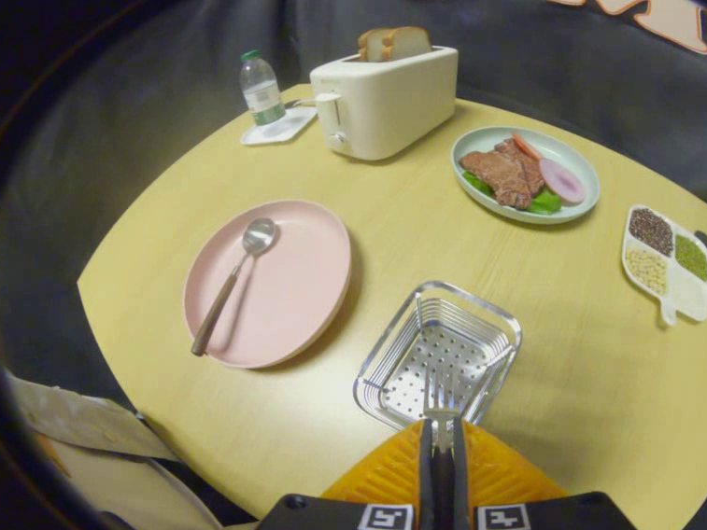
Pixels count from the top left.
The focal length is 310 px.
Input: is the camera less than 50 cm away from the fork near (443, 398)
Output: Yes.
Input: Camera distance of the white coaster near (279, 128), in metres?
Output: 0.536 m.
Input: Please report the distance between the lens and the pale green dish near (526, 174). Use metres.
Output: 0.298 m.
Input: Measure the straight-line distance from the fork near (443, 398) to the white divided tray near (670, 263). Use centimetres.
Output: 32.0 cm.
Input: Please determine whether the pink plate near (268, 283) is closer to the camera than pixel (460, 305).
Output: No.
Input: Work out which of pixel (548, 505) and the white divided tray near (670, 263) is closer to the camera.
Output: Pixel (548, 505).
